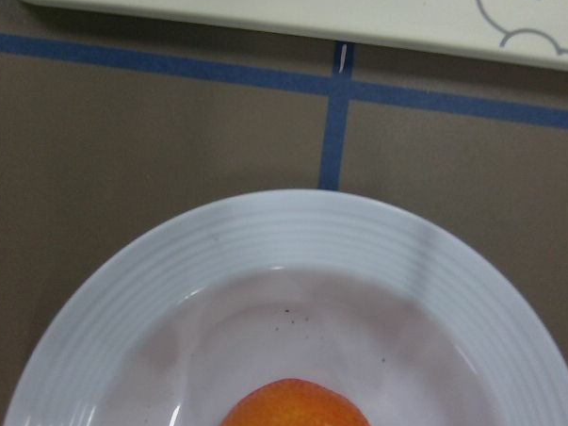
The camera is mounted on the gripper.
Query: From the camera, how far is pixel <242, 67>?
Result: About 0.220 m.
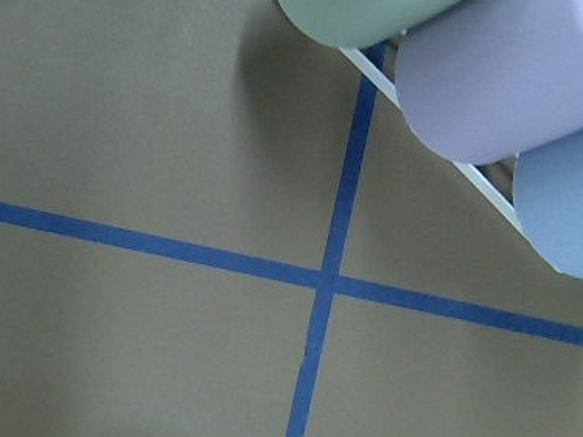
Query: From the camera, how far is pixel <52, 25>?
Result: About 0.398 m.
